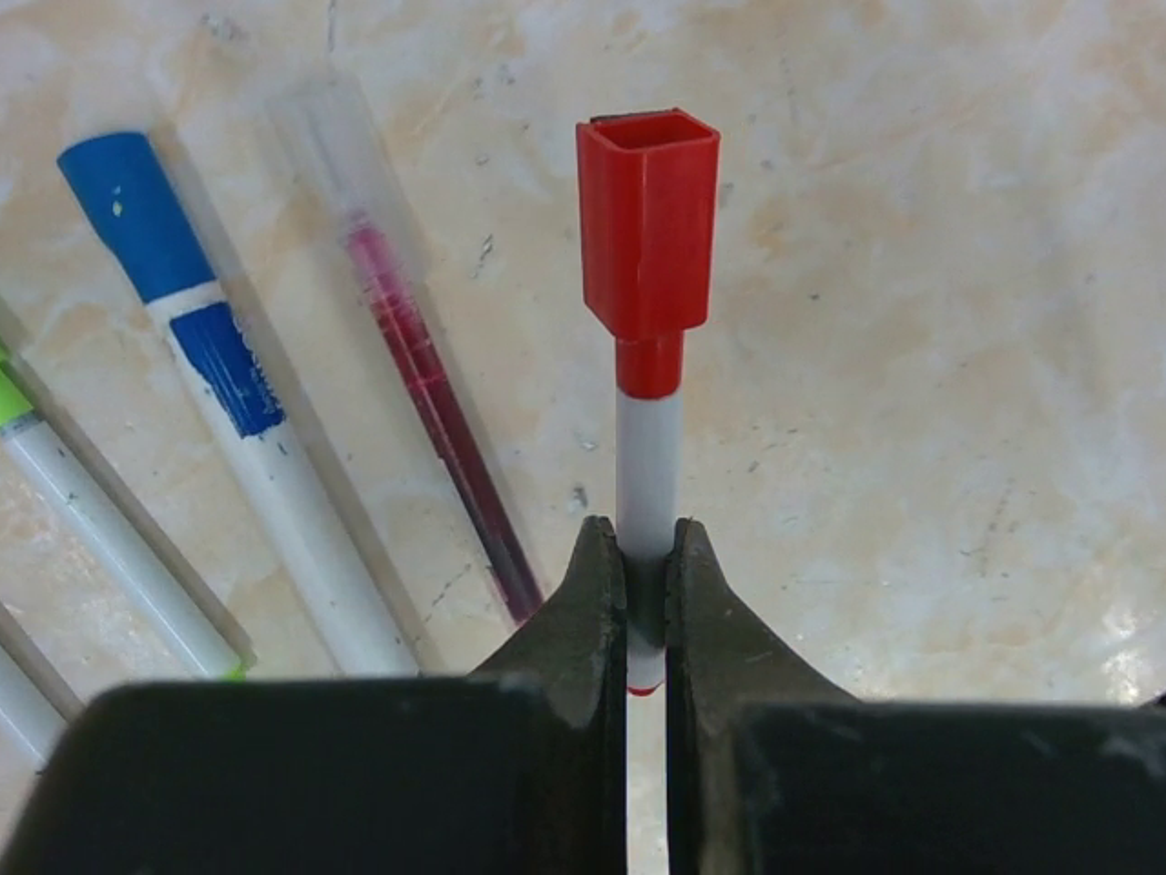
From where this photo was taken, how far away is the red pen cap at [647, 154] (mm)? Somewhere near 81 mm.
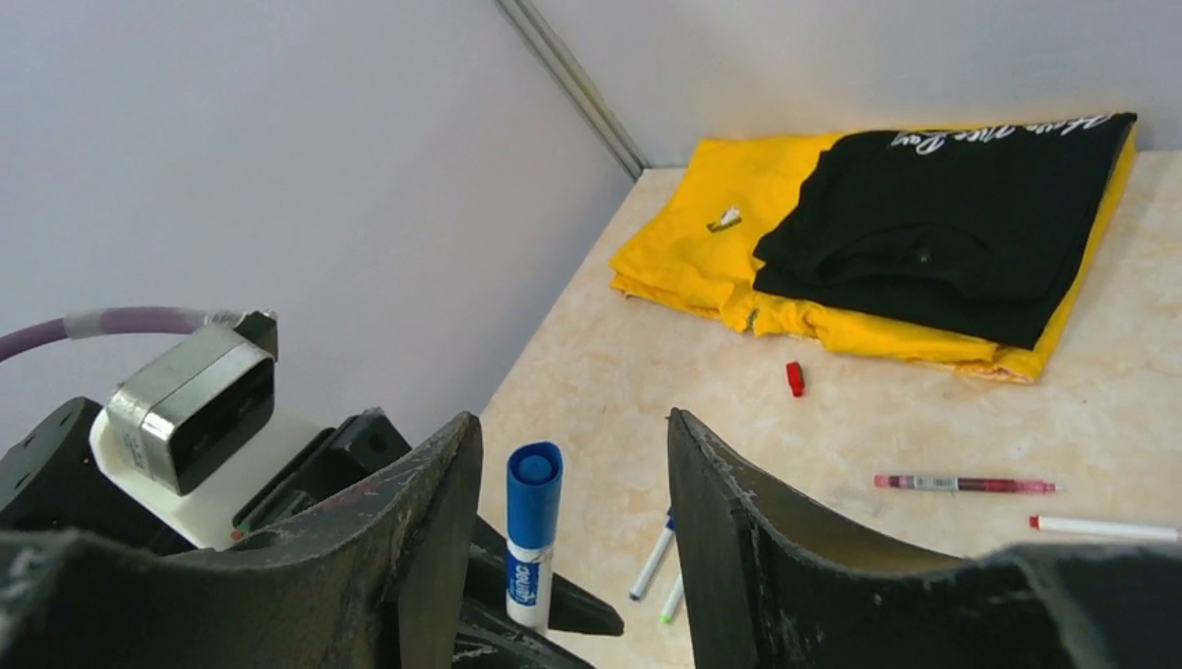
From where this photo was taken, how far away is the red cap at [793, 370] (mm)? Somewhere near 572 mm.
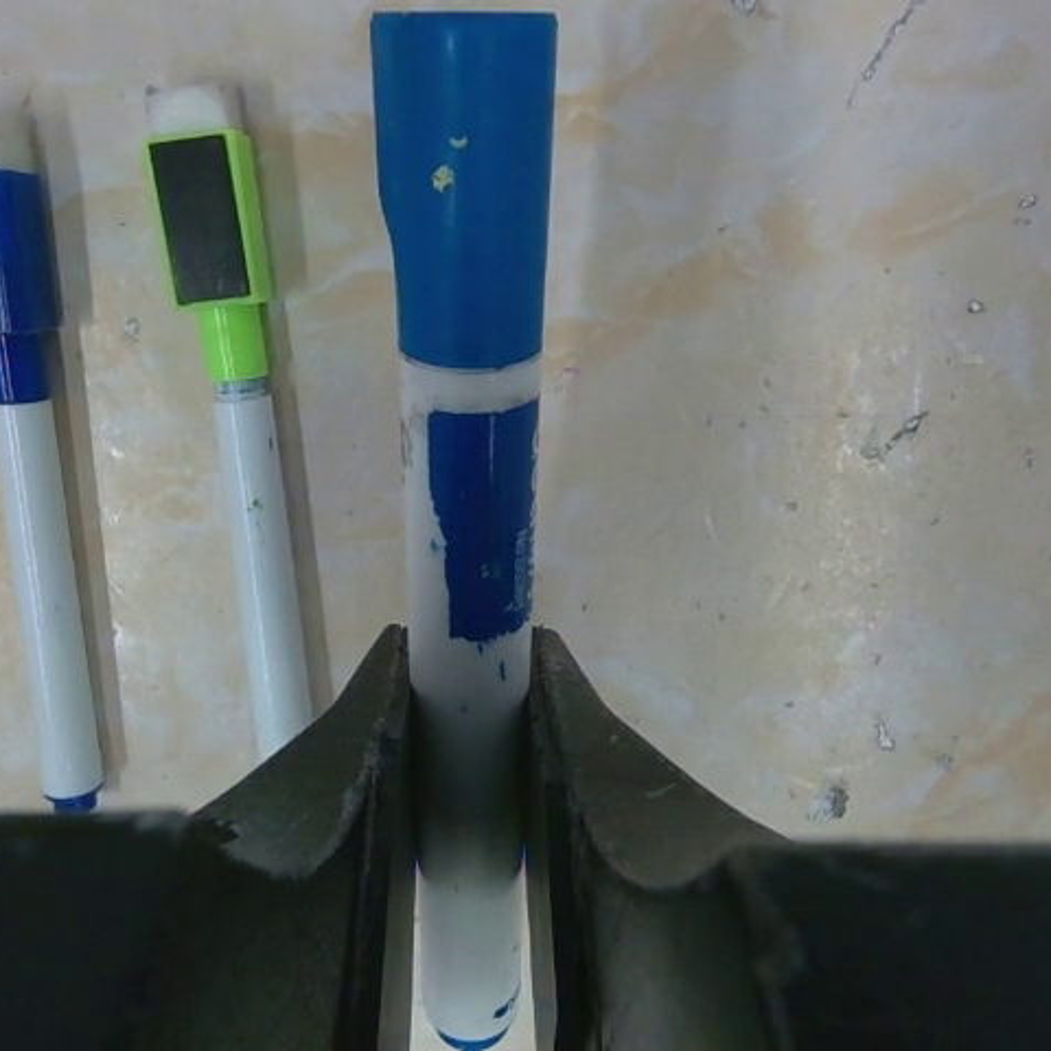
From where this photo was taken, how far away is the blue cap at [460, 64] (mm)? Somewhere near 79 mm.
